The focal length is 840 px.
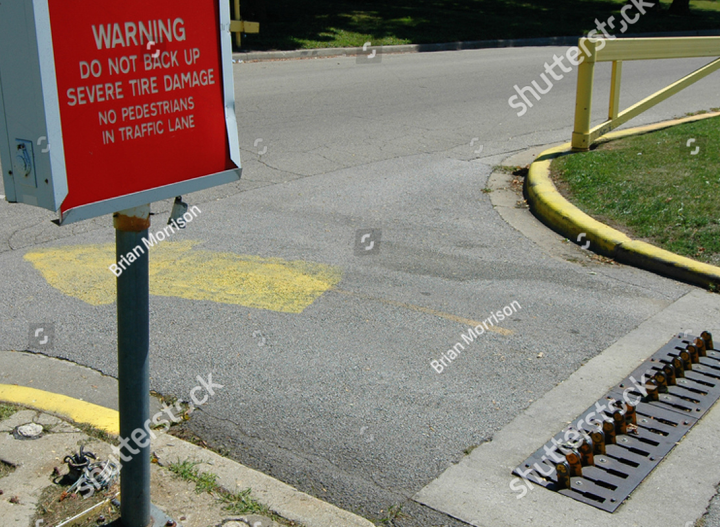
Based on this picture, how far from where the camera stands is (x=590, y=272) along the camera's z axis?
617cm

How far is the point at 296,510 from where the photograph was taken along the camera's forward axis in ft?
11.1

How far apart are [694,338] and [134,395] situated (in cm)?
354

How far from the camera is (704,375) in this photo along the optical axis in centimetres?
467

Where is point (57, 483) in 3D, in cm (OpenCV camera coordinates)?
(-125, 91, 347)

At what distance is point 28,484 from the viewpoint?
3439mm

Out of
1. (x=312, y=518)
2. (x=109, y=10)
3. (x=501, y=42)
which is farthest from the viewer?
(x=501, y=42)

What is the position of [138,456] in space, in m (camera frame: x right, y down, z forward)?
(-0.81, 0.71, 3.09)

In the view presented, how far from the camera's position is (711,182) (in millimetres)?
7491

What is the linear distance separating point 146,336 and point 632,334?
3238mm

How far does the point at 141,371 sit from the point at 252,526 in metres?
0.75

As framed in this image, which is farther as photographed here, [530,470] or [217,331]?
[217,331]

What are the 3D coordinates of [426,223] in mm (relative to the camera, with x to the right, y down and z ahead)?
(562, -335, 7122)

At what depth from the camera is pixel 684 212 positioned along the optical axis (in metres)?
6.84

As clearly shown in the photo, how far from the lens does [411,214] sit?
7.34 metres

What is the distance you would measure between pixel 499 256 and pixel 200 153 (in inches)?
151

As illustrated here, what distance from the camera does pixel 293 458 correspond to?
3803 millimetres

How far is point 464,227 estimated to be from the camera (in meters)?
7.08

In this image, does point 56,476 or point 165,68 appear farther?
point 56,476

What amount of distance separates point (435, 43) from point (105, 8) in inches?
748

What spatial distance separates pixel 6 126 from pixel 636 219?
5.43 meters

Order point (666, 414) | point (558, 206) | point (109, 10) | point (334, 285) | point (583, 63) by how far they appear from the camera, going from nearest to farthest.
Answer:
1. point (109, 10)
2. point (666, 414)
3. point (334, 285)
4. point (558, 206)
5. point (583, 63)

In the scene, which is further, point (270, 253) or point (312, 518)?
point (270, 253)
